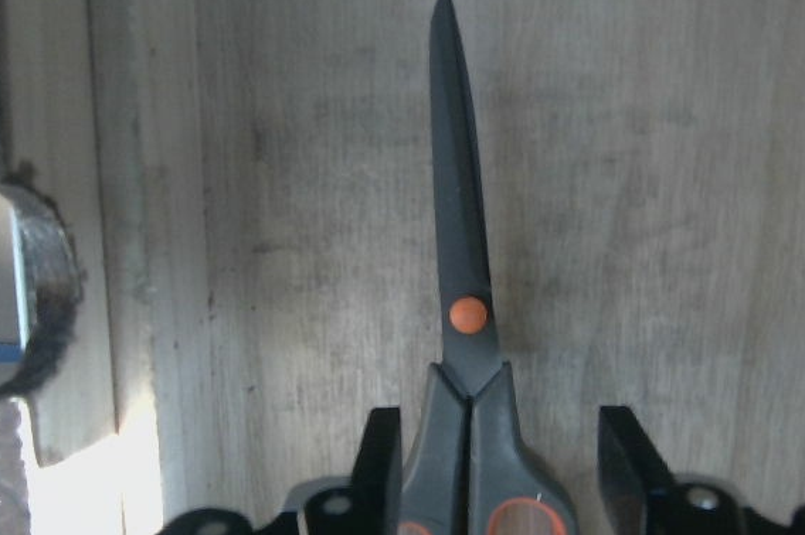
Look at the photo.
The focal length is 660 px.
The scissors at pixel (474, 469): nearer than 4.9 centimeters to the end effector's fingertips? Yes.
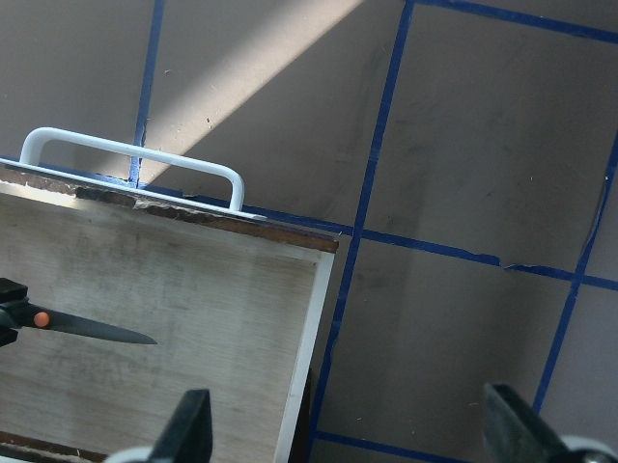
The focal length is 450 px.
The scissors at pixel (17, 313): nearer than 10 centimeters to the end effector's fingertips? No.
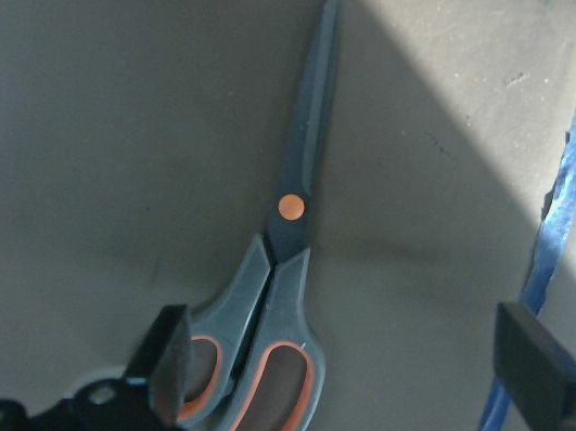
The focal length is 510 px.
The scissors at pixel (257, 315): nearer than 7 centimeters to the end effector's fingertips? Yes.
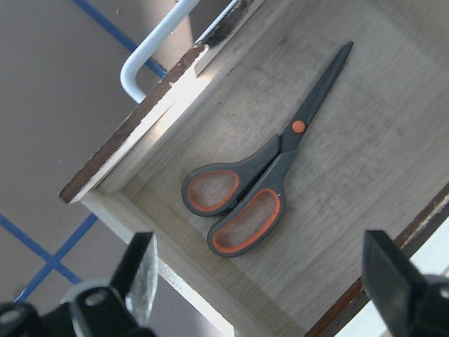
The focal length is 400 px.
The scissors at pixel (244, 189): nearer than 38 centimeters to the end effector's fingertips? Yes.
